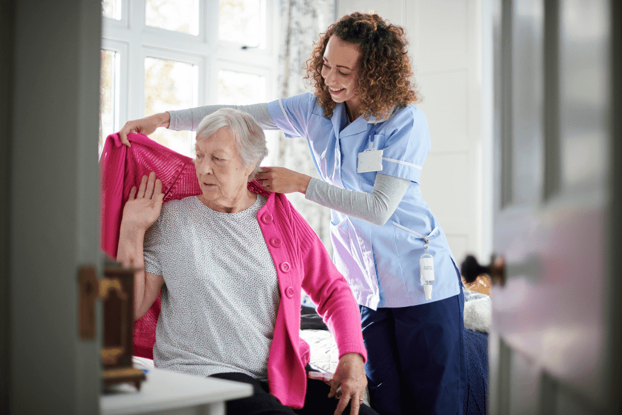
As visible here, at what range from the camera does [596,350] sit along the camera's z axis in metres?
0.54

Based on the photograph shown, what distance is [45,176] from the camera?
0.64m

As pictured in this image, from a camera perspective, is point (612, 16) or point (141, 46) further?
point (141, 46)

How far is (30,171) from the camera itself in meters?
0.63

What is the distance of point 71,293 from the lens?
0.65 m

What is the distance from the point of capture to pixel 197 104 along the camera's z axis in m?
3.73

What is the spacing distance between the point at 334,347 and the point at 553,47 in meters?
1.54

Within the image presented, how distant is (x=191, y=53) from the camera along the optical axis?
3.64m

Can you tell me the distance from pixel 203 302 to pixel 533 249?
95cm

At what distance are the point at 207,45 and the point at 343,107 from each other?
2.26 m

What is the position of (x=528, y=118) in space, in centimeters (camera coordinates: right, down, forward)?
(34, -14, 79)

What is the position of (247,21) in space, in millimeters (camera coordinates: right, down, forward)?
(-509, -1491, 3982)

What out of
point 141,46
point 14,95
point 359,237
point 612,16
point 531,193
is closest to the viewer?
point 612,16

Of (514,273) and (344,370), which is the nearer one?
(514,273)

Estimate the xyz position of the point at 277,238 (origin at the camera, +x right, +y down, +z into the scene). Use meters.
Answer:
(-0.10, 0.10, 1.57)

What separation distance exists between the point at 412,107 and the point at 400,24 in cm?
249

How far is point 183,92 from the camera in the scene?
3.72m

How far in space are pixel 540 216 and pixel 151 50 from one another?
10.9 feet

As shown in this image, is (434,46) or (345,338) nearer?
(345,338)

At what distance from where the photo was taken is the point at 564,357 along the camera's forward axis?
0.63 m

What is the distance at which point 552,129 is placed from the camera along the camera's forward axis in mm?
700

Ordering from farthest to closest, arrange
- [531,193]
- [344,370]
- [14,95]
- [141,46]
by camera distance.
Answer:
[141,46]
[344,370]
[531,193]
[14,95]

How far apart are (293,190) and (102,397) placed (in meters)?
0.97
